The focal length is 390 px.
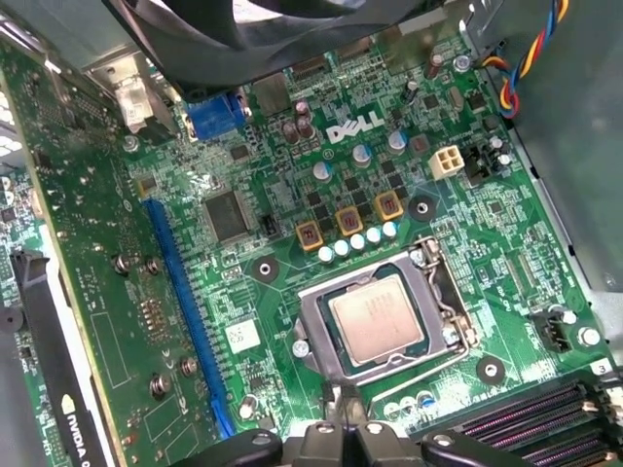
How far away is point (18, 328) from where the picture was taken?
0.166 meters

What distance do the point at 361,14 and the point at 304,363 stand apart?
0.443 ft

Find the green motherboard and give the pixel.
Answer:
(292, 194)

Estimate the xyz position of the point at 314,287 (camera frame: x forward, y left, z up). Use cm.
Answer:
(16.7, -0.1, -2.1)

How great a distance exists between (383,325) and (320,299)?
0.028m

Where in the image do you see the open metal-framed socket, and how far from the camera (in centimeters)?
(313, 321), 16.4 centimeters

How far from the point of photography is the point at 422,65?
17.9 cm

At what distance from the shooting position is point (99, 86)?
0.154m

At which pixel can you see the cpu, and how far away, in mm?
(379, 319), 162 mm

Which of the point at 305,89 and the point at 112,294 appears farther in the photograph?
the point at 305,89

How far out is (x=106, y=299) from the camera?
0.373 feet

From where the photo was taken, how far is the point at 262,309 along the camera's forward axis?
171mm

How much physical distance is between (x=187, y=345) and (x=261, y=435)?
69mm

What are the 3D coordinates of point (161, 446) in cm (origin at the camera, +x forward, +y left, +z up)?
(11.2, 4.4, -6.1)

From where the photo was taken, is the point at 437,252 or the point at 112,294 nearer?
the point at 112,294

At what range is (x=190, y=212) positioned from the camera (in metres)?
0.178

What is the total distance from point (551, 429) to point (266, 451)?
0.429 ft

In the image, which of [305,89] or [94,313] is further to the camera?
[305,89]

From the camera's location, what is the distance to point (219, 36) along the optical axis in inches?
4.50

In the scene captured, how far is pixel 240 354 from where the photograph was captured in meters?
0.169
